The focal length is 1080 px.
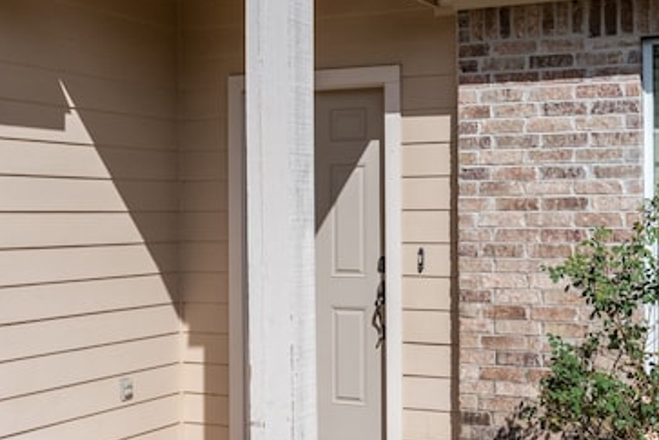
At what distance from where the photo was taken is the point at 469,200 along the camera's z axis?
5.70 m

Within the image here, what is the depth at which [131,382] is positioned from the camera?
6.44 m

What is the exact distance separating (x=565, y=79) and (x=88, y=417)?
3197mm

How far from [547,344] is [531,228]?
61 cm

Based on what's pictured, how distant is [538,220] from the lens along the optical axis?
551 centimetres

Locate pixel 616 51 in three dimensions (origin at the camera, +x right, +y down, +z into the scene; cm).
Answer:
(144, -84, 531)

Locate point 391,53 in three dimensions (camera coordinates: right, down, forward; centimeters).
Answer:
(36, -96, 619)

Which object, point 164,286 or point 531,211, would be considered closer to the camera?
point 531,211

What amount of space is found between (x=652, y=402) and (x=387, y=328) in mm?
2146

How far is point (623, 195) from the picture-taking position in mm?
5300

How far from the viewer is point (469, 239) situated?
5.70 m

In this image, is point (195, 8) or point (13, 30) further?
point (195, 8)

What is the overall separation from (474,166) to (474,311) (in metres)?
0.77

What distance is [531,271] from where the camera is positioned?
5538 millimetres

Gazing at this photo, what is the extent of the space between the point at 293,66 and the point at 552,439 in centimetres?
243

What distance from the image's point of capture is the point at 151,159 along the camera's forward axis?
6.65 m

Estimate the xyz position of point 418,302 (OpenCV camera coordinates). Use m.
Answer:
(0.51, 0.47, 6.10)

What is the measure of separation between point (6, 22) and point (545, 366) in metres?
3.25

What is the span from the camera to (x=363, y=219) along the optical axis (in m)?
6.37

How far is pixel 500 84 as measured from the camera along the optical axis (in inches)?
222
